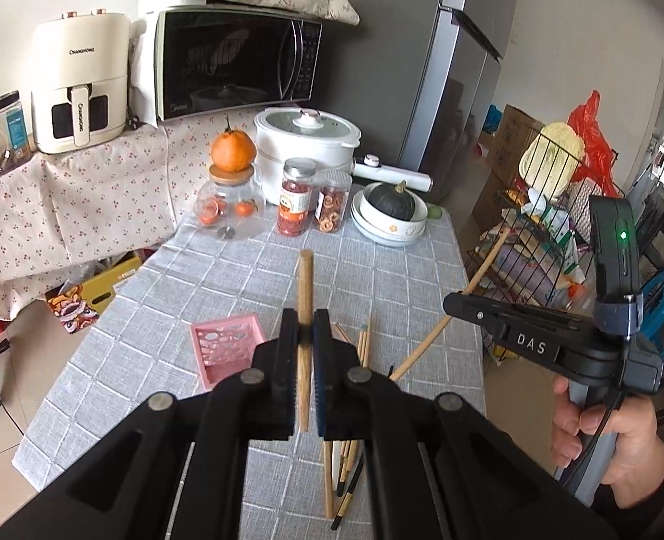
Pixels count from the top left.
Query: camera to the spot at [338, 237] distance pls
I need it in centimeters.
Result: approx. 60 centimeters
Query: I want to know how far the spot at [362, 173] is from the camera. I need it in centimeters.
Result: approx. 65 centimeters
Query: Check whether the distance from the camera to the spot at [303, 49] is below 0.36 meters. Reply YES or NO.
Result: NO
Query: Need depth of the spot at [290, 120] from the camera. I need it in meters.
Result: approx. 0.58 meters
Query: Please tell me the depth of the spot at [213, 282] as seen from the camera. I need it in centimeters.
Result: approx. 45 centimeters
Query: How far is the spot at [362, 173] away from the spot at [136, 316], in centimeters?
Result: approx. 54 centimeters
